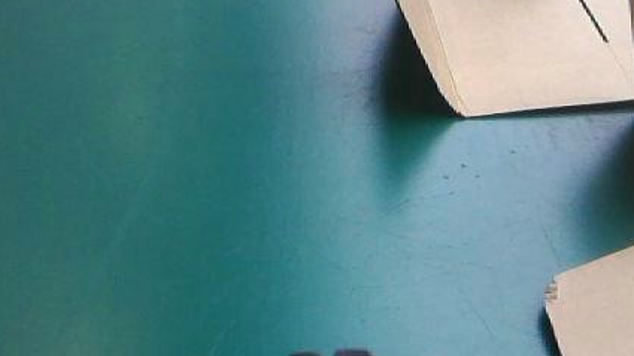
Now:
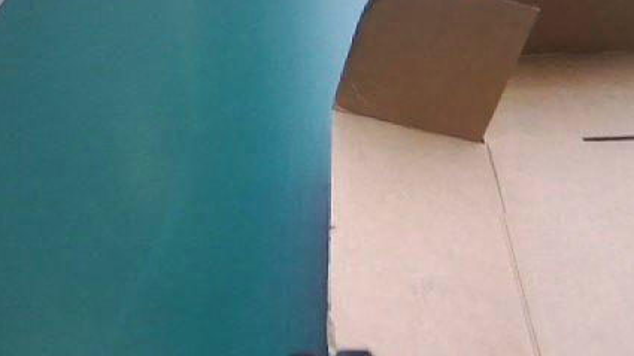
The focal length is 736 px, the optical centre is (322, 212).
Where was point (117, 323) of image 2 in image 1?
[102, 266]
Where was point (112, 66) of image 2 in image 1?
[94, 3]
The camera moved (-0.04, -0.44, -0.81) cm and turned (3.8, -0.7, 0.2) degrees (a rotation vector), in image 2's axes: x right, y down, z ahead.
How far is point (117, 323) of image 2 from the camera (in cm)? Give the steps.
Match in image 1: (102, 266)
Lens distortion: small
Without the rotation = (102, 266) rotated by (-3.8, 0.7, -0.2) degrees = (111, 316)
Disparity in y = 316 − 323 = -7 px, too small to triangulate
Depth ≈ 36.8 cm
